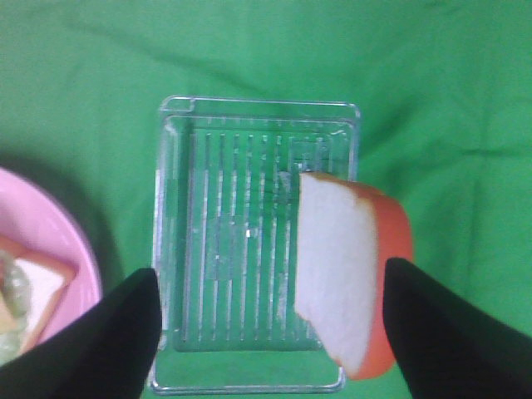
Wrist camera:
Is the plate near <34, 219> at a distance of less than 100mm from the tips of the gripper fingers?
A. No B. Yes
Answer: A.
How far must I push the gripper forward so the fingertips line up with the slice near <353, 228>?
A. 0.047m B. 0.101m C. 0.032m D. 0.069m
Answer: B.
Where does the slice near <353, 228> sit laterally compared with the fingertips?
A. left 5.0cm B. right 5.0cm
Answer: B.
